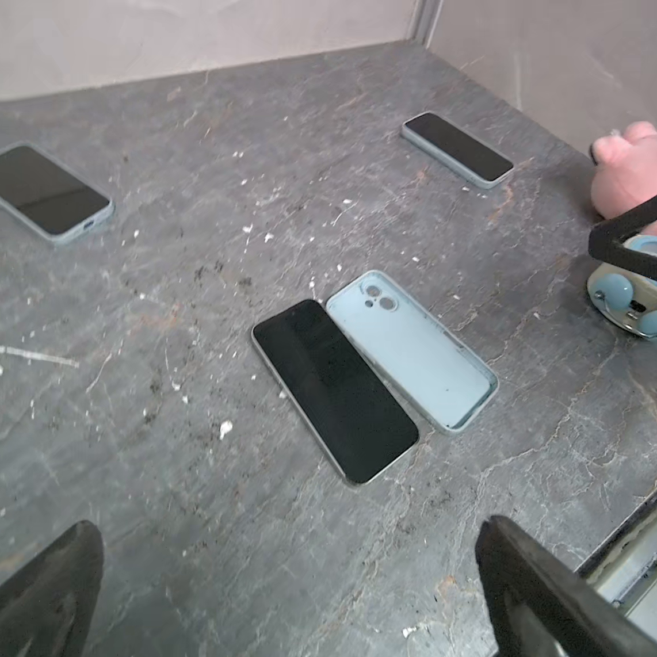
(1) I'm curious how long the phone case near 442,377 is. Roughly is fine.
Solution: about 15cm
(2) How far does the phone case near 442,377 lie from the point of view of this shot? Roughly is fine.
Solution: about 33cm
